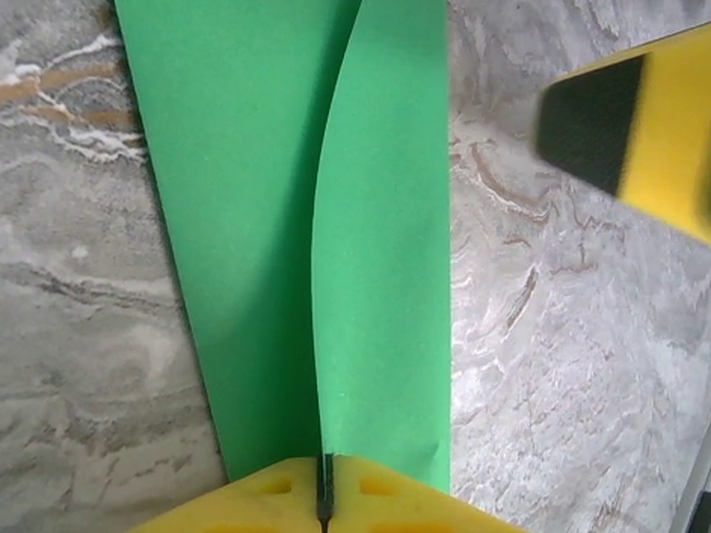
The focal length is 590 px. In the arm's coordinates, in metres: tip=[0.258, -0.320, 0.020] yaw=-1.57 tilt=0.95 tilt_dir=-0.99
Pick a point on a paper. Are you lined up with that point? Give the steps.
Paper: at (384, 207)
Going straight down, the gripper lands at: (288, 481)
Error right in the picture ≈ 0.015 m
Error up in the picture ≈ 0.046 m
Picture right, in the arm's axes = (cos(yaw), sin(yaw)) = (cos(-1.57), sin(-1.57)) = (0.001, -1.000)
Picture up, in the arm's axes = (-sin(yaw), cos(yaw)) = (1.000, 0.001)
Move = error right × picture right + error up × picture up = 0.015 × (0.001, -1.000) + 0.046 × (1.000, 0.001) = (0.046, -0.015) m
Goal = tip + move = (0.258, -0.320) + (0.046, -0.015) = (0.304, -0.335) m
Distance to move = √(0.046² + (-0.015)²) = 0.048 m
Lined up (within 0.02 m)? 0.048 ≥ 0.02, so no
